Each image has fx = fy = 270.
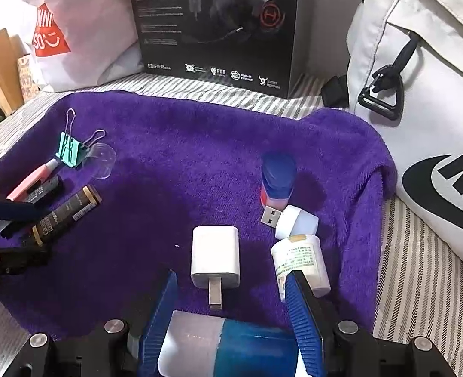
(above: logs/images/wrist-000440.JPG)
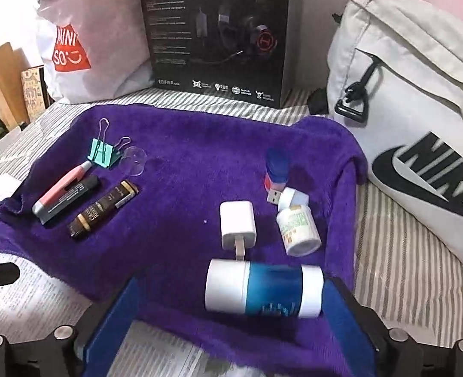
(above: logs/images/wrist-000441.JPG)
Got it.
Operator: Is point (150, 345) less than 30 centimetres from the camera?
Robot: Yes
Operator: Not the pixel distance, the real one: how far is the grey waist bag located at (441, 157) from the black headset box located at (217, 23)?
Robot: Approx. 29.3 centimetres
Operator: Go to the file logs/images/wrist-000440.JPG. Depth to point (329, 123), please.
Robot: Approx. 19.7 centimetres
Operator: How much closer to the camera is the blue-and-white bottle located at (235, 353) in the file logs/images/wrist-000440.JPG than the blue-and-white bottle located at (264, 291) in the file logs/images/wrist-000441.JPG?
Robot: 5.8 centimetres
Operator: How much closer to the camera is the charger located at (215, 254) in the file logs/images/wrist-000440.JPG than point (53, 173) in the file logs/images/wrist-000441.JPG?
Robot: 12.8 centimetres
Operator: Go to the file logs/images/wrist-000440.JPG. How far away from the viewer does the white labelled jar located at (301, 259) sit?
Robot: Approx. 13.1 centimetres
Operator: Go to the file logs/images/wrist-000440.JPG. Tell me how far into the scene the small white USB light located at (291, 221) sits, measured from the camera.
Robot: Approx. 15.2 centimetres
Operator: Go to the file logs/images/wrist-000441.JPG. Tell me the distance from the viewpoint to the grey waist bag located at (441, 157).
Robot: Approx. 17.1 centimetres
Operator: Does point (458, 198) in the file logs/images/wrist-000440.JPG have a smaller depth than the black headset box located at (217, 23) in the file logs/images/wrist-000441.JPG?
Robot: Yes
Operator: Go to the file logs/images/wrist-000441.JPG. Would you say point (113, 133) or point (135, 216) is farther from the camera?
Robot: Point (113, 133)
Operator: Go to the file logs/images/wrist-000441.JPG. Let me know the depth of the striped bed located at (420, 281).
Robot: Approx. 18.4 centimetres
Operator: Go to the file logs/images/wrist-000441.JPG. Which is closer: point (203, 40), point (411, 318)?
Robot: Point (411, 318)
